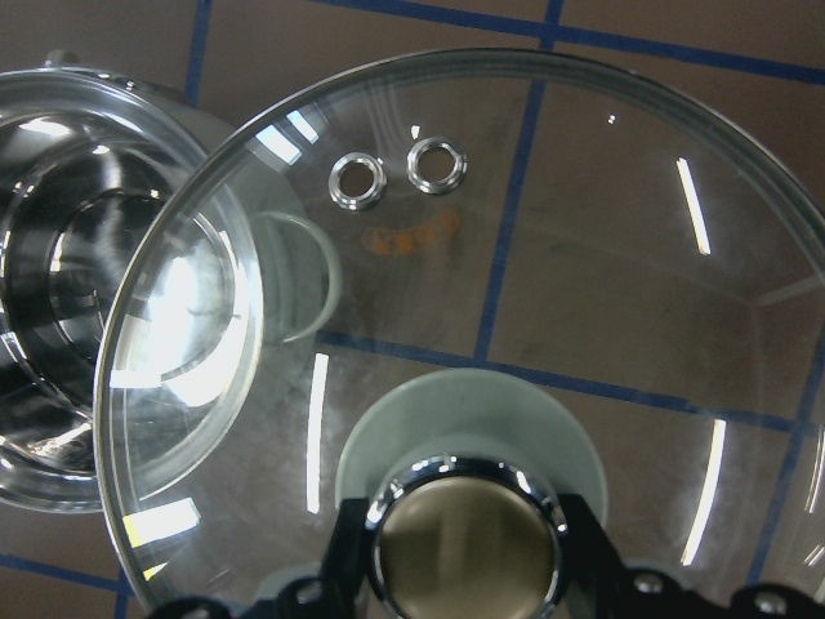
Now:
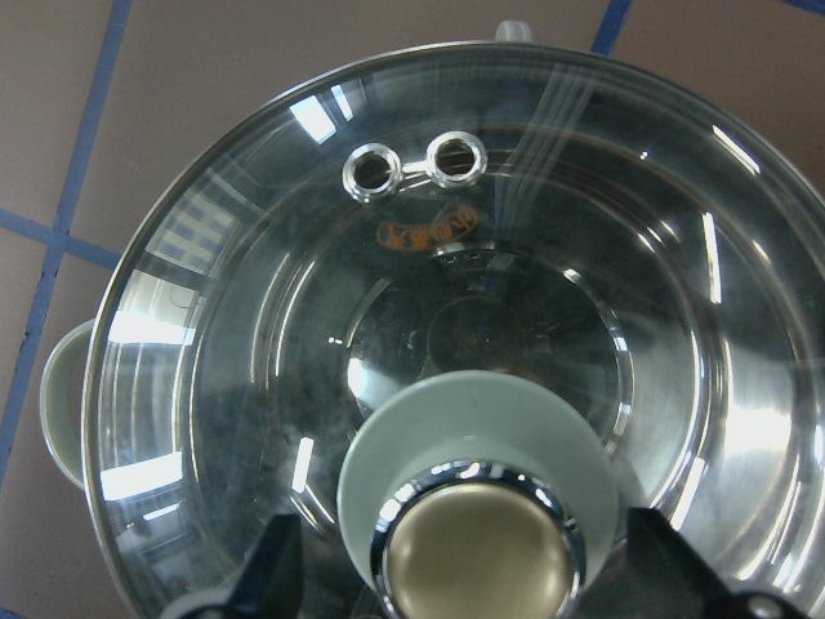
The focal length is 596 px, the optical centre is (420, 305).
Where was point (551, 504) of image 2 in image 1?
moved
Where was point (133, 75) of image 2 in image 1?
out of view
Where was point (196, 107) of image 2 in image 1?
out of view
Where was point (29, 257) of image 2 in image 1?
out of view
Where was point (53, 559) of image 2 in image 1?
out of view
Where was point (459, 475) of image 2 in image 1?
moved
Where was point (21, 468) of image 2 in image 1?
out of view
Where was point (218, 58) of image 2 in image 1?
out of view
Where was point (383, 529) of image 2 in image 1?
moved
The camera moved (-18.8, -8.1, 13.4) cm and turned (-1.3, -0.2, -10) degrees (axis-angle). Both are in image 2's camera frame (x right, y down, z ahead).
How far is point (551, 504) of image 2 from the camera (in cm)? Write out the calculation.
Same point in image 1: it moved, so can't triangulate
Depth ~ 12.4 cm
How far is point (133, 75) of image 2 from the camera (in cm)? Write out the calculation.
Same point in image 1: out of view, so can't triangulate
Depth ~ 31.8 cm
